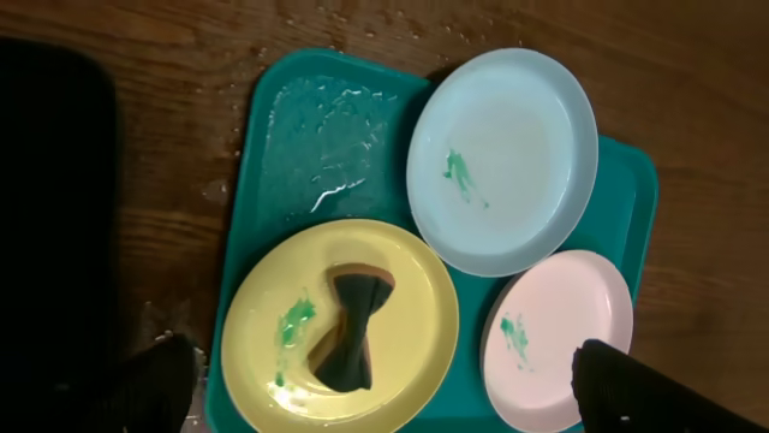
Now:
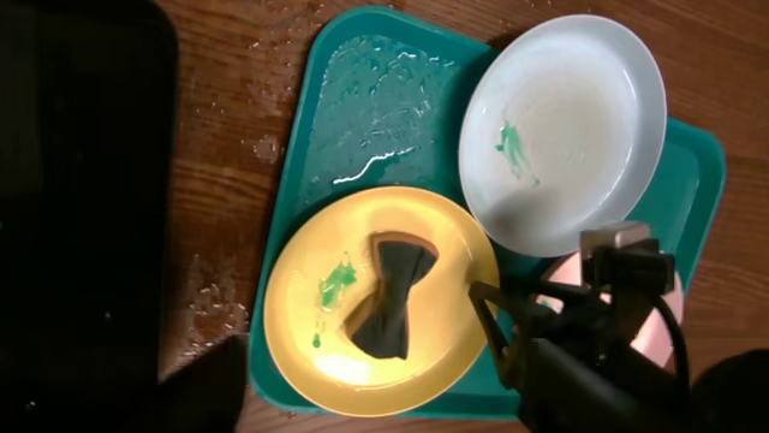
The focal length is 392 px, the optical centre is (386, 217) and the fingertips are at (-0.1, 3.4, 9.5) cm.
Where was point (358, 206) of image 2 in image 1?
[313, 241]
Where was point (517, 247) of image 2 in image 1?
[472, 269]
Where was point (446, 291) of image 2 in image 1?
[405, 318]
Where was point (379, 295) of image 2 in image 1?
[342, 328]
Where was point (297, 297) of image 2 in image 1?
[256, 337]
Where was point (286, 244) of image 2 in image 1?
[241, 285]
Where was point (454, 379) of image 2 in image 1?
[422, 404]
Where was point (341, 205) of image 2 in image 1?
[295, 241]
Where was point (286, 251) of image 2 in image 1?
[241, 292]
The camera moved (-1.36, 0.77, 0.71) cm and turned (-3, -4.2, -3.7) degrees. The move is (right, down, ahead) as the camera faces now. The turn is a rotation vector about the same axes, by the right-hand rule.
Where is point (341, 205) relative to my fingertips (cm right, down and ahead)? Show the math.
In image 1: (295, 241)
Lens distortion: small
With the camera's turn undone = (295, 241) rotated by (3, 4.2, 3.7) degrees = (324, 215)
Shift in x = 324 - 341 = -17 px
Pixels from centre = 324 - 386 = -62 px
Depth = (focal length * move right - pixels from centre * move ahead) / shift = (392 * (-1.36) - (-62) * 0.71) / (-17) = (-533.12 - (-44.02)) / (-17) = -489.1 / (-17) = 28.8 cm
Right of the camera = (x - centre x) * depth / focal length = (341 - 386) * 28.8 / 392 = -3.3 cm
Down from the camera = (y - centre y) * depth / focal length = (205 - 217) * 28.8 / 392 = -0.9 cm
From the fingertips = (right, down, depth) - fingertips = (-3.3, -0.9, 28.8) - (-0.1, 3.4, 9.5) = (-3.2, -4.3, 19.3) cm
Between the fingers? no
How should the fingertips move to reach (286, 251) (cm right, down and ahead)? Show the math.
In image 1: (241, 292)
Lens distortion: small
With the camera's turn undone = (241, 292) rotated by (3, 4.2, 3.7) degrees = (270, 261)
Shift in x = 270 - 286 = -16 px
Pixels from centre = 270 - 386 = -116 px
Depth = (focal length * move right - pixels from centre * move ahead) / shift = (392 * (-1.36) - (-116) * 0.71) / (-16) = (-533.12 - (-82.36)) / (-16) = -450.76 / (-16) = 28.2 cm
Right of the camera = (x - centre x) * depth / focal length = (286 - 386) * 28.2 / 392 = -7.2 cm
Down from the camera = (y - centre y) * depth / focal length = (251 - 217) * 28.2 / 392 = 2.4 cm
From the fingertips = (right, down, depth) - fingertips = (-7.2, 2.4, 28.2) - (-0.1, 3.4, 9.5) = (-7.1, -1.0, 18.7) cm
Between the fingers? no
